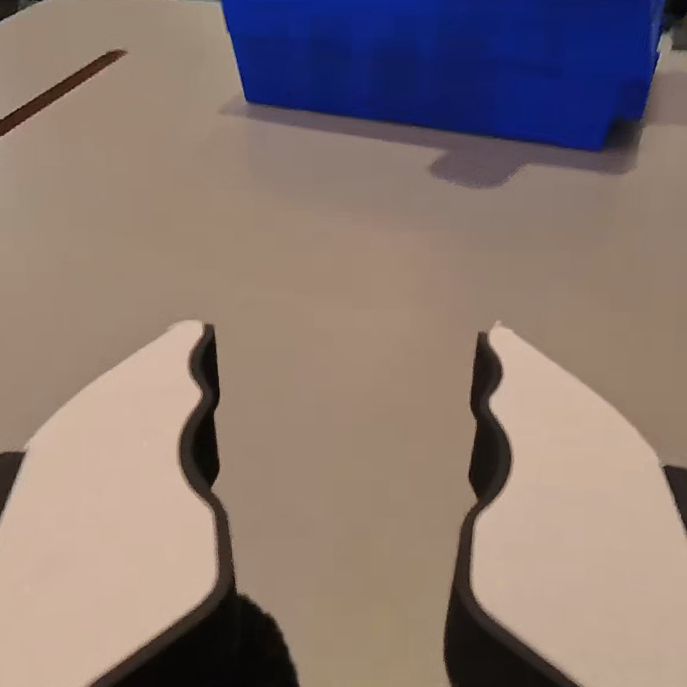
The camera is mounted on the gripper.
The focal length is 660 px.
Query: Quick one: depth of the bare worktop @ (416, 223)?
Result: ~38.5 cm
Query: Given pixel (244, 155) and pixel (590, 221), return the one farther from the camera.
Result: Pixel (244, 155)
Query: Could you check which is nearer to the camera, pixel (429, 33) or pixel (647, 426)?
Result: Pixel (647, 426)
Query: What's the depth to pixel (153, 166)?
Result: ~44.7 cm
Query: Is pixel (550, 127) in excess of 25 cm from the lens? (yes/no)
Result: Yes
Query: i need the depth for pixel (202, 640)
Result: ~6.8 cm
Query: What's the distance between the bare worktop @ (416, 223) and pixel (244, 155)?
Result: ~14.2 cm
Query: distance from pixel (202, 640) to pixel (429, 33)?
Result: ~42.9 cm
